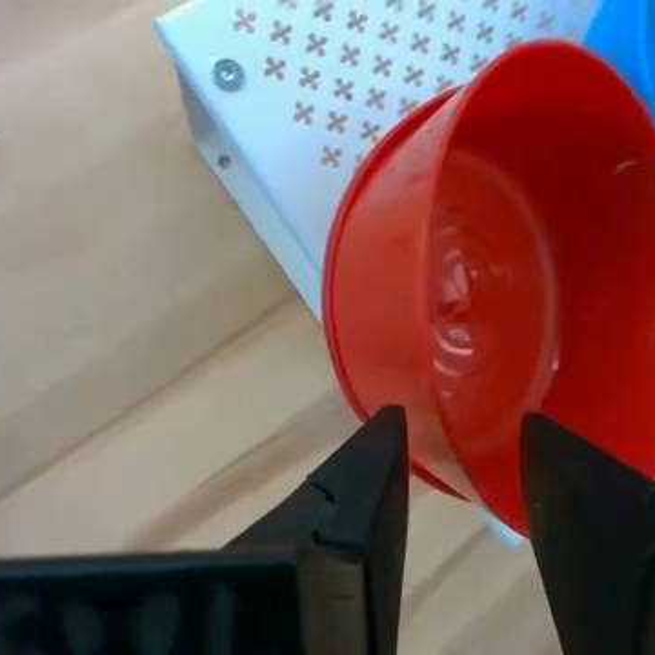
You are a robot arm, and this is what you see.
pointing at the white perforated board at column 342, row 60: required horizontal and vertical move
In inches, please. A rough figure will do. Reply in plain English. 1 inch left and 3 inches up to line up with the white perforated board at column 342, row 60.
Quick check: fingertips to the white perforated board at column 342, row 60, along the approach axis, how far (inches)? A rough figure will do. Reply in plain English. That'd be 5 inches.
